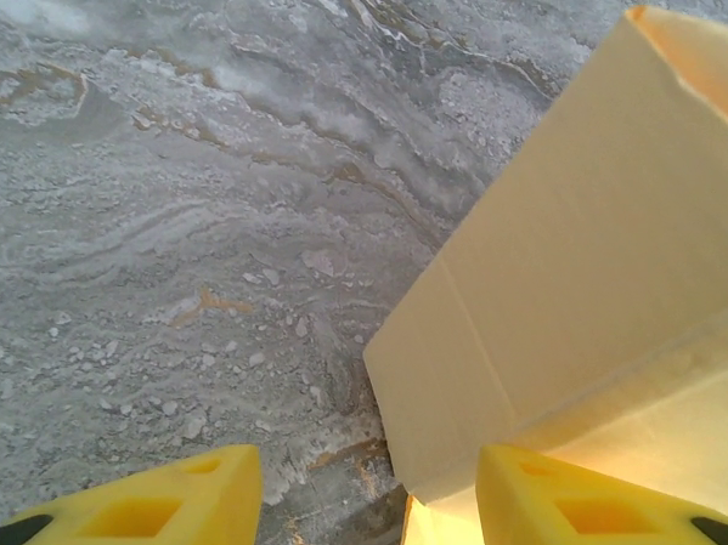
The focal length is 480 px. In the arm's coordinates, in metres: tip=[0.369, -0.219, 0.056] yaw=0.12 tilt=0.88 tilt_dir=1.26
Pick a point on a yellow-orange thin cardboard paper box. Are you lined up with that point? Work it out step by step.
Yellow-orange thin cardboard paper box: at (570, 328)
Going straight down, the gripper lands at: (301, 466)
Gap right in the picture ≈ 0.016 m
Gap up in the picture ≈ 0.021 m
Picture right, in the arm's axes = (cos(yaw), sin(yaw)) = (cos(0.12), sin(0.12)) = (0.993, 0.120)
Picture up, in the arm's axes = (-sin(yaw), cos(yaw)) = (-0.120, 0.993)
Move = gap right × picture right + gap up × picture up = 0.016 × (0.993, 0.120) + 0.021 × (-0.120, 0.993) = (0.013, 0.023) m
Goal = tip + move = (0.369, -0.219) + (0.013, 0.023) = (0.382, -0.196) m
Length of the move = √(0.013² + 0.023²) = 0.026 m
Lined up (within 0.02 m)? 0.026 ≥ 0.02, so no
